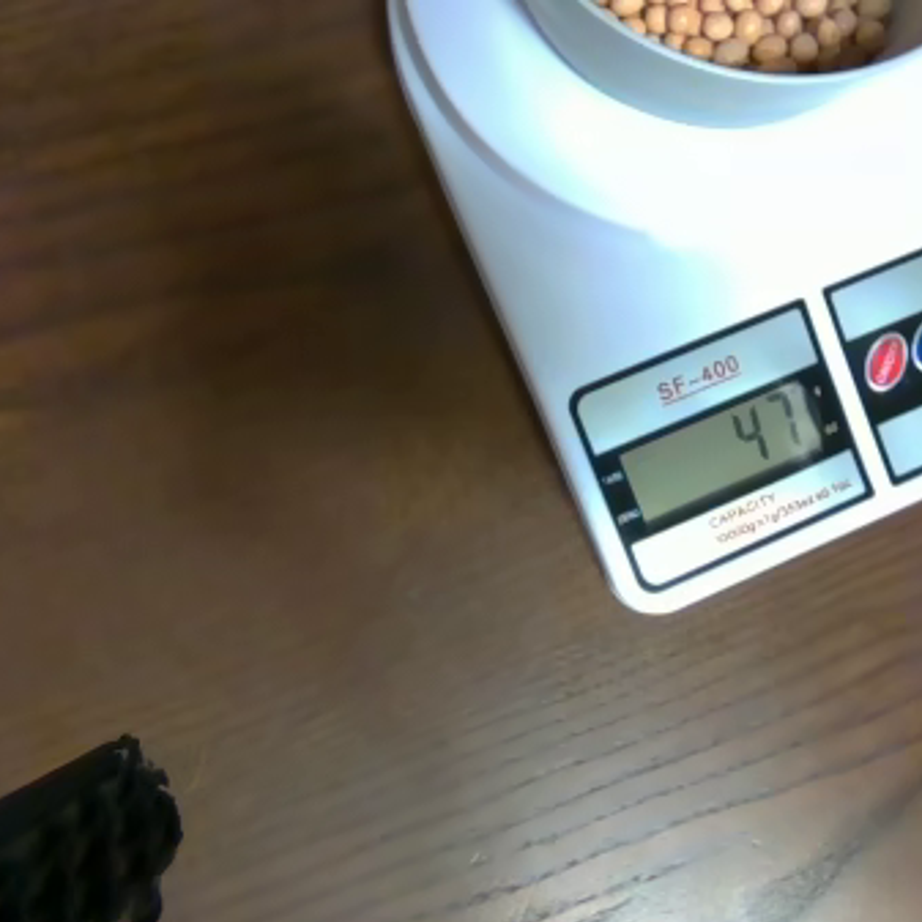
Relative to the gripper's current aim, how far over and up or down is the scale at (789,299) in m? Right 0.059m, up 0.016m.
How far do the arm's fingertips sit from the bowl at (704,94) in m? 0.139m.
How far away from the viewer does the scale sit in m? 0.229m.
